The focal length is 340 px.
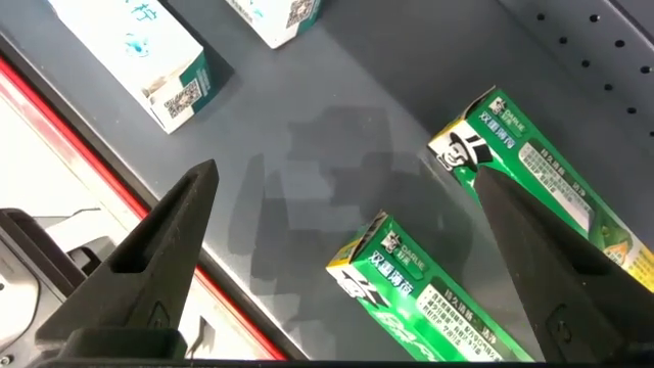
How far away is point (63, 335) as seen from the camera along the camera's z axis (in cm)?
6.1

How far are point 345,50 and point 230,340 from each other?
20.3 cm

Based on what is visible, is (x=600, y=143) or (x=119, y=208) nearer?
(x=119, y=208)

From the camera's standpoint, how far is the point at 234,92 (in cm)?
21.2

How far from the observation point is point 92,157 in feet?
0.613

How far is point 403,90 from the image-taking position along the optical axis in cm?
23.4

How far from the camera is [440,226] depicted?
0.221 meters

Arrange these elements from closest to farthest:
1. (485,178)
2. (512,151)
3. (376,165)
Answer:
1. (485,178)
2. (512,151)
3. (376,165)

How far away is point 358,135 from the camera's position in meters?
0.223

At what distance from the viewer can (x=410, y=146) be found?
0.227 metres

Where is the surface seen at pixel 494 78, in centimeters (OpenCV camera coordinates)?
(12.7, -8.0, 24.9)

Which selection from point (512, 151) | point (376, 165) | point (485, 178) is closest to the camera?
point (485, 178)

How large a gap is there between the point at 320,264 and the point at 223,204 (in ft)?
0.223

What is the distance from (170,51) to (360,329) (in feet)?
0.593

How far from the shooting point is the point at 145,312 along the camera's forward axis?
0.235 ft

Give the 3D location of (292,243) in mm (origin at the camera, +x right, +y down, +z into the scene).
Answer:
(-19, 36, 201)

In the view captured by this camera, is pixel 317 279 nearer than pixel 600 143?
Yes

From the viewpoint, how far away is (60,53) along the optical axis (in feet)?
0.641

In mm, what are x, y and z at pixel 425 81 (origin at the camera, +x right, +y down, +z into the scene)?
(72, -74, 239)

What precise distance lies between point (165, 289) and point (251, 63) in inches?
6.79

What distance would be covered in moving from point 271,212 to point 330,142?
0.059 m

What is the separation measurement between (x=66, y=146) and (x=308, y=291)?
0.160 meters

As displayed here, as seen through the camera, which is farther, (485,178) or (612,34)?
(612,34)
